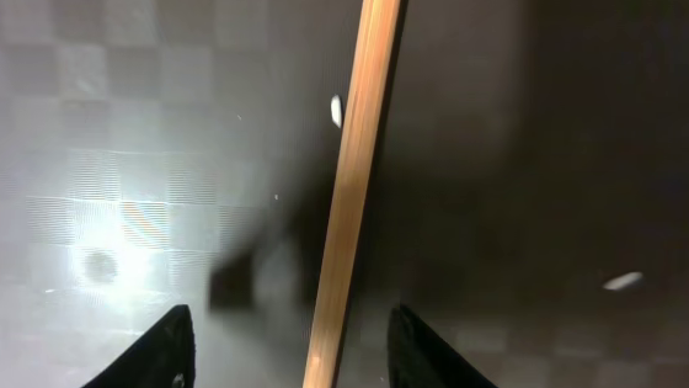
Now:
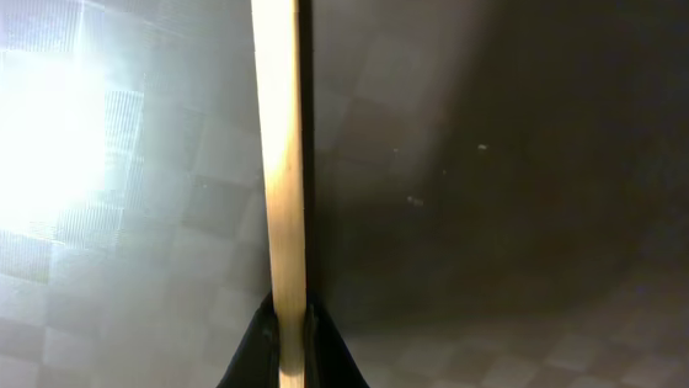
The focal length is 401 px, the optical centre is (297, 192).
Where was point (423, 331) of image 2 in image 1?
out of view
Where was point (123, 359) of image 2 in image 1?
out of view
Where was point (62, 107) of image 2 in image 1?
out of view
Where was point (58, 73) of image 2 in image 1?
out of view
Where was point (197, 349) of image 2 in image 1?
out of view
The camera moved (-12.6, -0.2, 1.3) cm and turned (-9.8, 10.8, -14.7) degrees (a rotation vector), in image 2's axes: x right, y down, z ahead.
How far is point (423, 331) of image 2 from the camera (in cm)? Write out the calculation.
Match in image 1: out of view, so can't triangulate
Depth: about 10.2 cm
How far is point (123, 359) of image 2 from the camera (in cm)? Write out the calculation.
Match in image 1: out of view, so can't triangulate
Depth: about 10.2 cm
